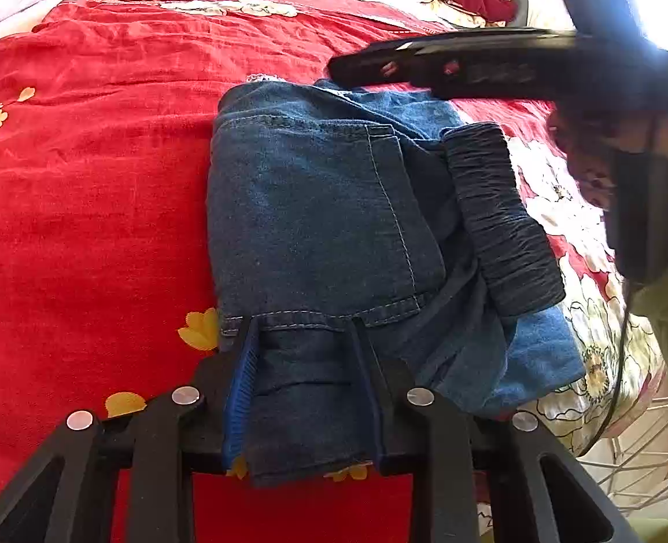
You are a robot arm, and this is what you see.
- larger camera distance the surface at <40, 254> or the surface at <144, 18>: the surface at <144, 18>
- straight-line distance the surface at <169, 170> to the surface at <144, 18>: 26.0 cm
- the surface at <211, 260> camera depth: 13.3 cm
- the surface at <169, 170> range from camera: 16.7 cm
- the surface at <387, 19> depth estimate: 51.0 cm
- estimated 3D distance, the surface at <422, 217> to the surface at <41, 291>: 16.3 cm
